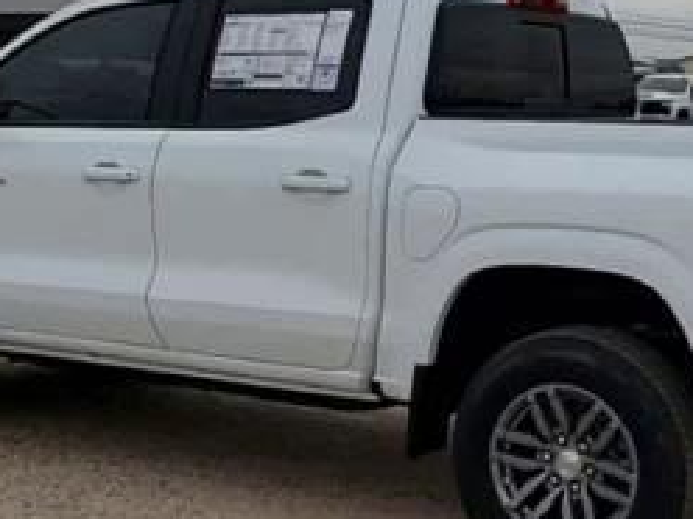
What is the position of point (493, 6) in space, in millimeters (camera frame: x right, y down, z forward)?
(515, -887, 5753)

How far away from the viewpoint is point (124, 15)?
626cm

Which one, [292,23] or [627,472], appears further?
[292,23]

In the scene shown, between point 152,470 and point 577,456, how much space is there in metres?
2.11

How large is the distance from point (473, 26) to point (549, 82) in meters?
0.45

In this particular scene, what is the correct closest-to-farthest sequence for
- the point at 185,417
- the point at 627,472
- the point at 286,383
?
the point at 627,472 < the point at 286,383 < the point at 185,417

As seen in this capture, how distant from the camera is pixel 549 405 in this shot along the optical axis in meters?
4.94

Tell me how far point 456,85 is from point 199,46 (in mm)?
1020

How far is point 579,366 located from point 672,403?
11.9 inches

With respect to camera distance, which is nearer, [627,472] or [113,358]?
[627,472]

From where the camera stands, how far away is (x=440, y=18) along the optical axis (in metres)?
5.51

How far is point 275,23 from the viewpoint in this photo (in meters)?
5.84

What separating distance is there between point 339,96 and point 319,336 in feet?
2.67

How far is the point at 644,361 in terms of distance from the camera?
478cm

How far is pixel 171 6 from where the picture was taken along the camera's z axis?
6097mm

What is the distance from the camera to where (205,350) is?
229 inches

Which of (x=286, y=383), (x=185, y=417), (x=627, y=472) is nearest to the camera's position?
(x=627, y=472)

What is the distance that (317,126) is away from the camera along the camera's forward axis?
18.2ft

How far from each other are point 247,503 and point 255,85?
1510 millimetres

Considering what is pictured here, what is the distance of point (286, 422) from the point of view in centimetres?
740

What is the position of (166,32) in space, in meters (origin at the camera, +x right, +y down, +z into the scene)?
(-0.66, -0.84, 6.09)

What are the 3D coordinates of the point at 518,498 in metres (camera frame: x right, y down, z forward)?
(0.53, 0.73, 5.01)

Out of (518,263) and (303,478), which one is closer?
(518,263)
